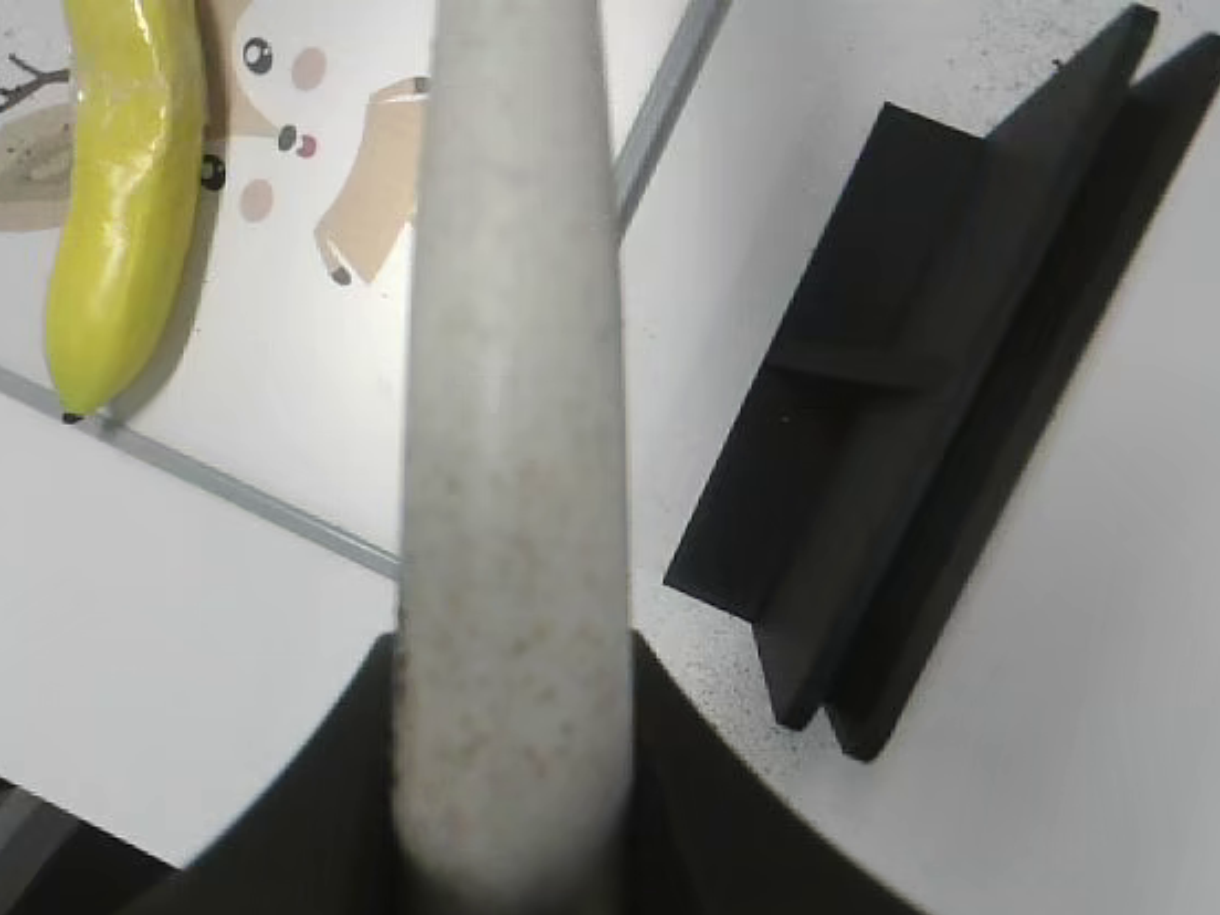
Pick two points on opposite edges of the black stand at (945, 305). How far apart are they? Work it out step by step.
Real span ≈ 15.5 cm
Edge pixels: (763, 665), (1070, 60)
Span in the image = sqrt((1070 - 763)^2 + (665 - 60)^2) = 678 px
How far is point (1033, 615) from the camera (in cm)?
32.0
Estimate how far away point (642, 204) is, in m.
0.326
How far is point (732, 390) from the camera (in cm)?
32.8
